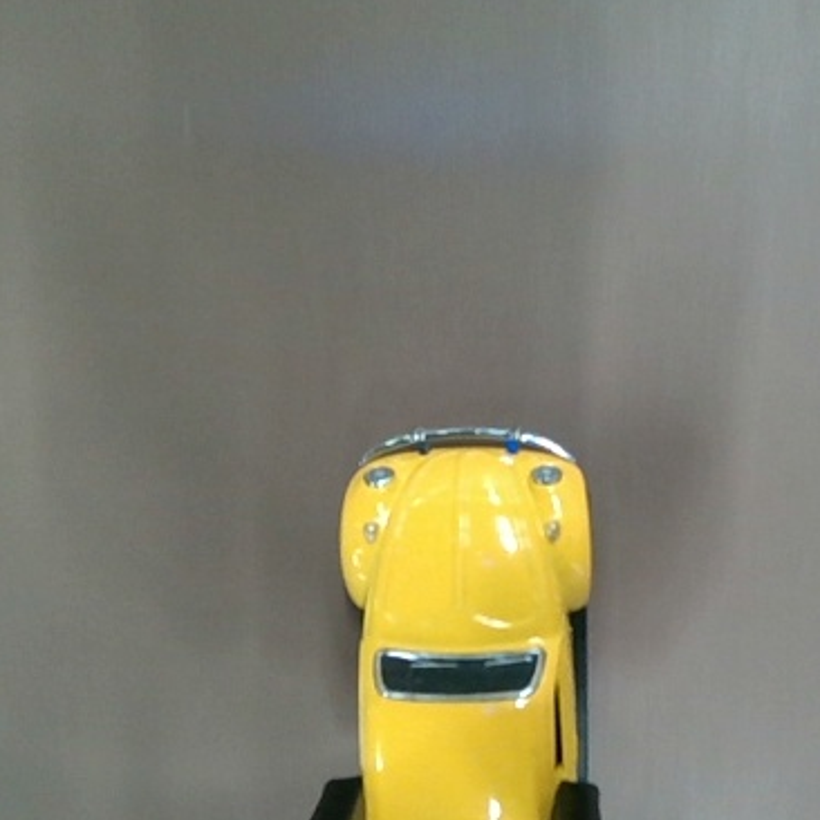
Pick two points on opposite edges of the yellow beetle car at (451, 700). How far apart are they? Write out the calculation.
Physical span ≈ 4.1 cm
Edge pixels: (359, 700), (583, 700)
Span in pixels = 583 - 359 = 224 px
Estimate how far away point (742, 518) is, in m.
0.170
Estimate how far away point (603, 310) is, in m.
0.165
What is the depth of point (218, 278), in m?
0.165
